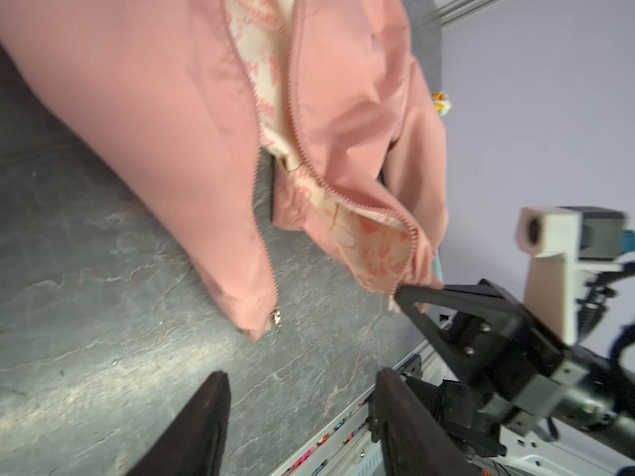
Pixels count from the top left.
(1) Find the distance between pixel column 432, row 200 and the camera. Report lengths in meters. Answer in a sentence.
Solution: The depth is 0.417 m.
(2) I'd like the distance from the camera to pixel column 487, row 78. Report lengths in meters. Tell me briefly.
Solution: 0.656 m.
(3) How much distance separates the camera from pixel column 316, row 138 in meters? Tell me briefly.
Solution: Looks like 0.264 m.
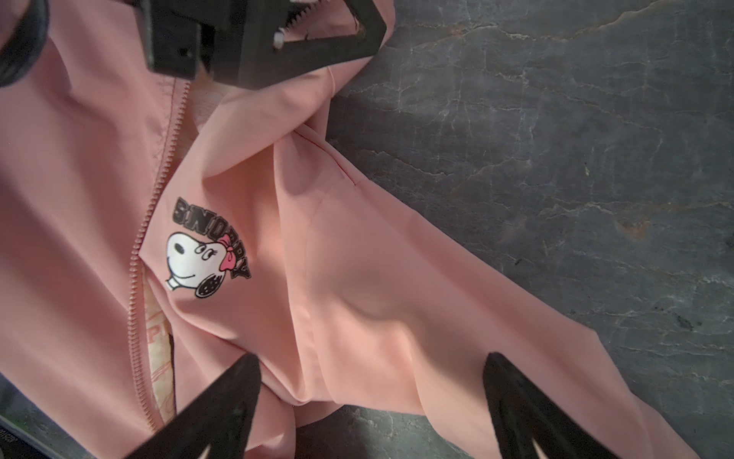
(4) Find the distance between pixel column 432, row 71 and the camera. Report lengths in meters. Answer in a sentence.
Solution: The depth is 0.199 m.
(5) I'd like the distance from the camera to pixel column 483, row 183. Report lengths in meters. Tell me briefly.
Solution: 0.195 m.
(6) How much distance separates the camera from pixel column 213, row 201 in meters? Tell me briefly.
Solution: Looks like 0.137 m.
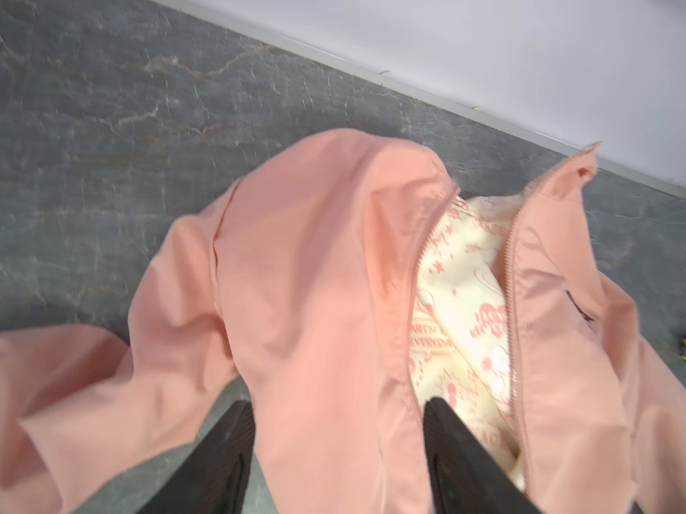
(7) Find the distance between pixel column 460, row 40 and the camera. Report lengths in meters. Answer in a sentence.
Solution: The depth is 0.354 m.
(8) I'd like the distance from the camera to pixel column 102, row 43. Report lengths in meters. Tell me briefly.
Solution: 0.281 m.
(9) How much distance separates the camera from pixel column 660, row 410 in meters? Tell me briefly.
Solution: Looks like 0.315 m.
